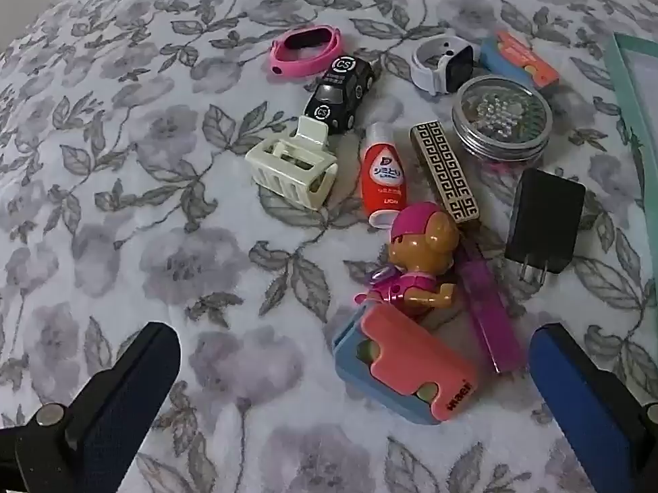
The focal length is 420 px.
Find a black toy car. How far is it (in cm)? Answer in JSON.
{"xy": [344, 83], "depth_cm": 29.1}
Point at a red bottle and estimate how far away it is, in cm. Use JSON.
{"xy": [381, 168], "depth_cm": 25.7}
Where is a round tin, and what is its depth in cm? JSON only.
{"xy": [501, 120], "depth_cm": 25.8}
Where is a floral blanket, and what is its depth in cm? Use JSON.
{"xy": [85, 199], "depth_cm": 29.2}
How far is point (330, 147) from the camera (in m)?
0.294
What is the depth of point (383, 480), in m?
0.181
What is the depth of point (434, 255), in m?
0.213
